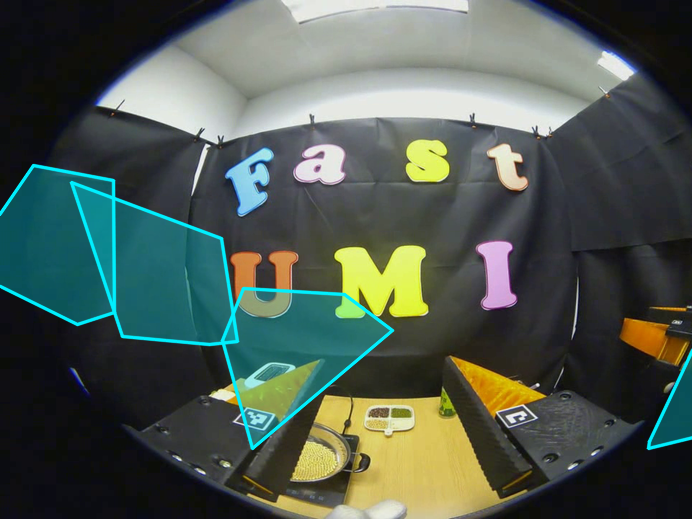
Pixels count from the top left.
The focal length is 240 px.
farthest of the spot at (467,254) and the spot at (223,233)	spot at (223,233)
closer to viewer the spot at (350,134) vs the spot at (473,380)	spot at (473,380)
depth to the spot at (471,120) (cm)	90.5
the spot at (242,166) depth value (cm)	100.3
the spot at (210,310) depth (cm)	92.4
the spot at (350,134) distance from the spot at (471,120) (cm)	67.3
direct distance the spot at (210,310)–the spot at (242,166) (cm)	79.0
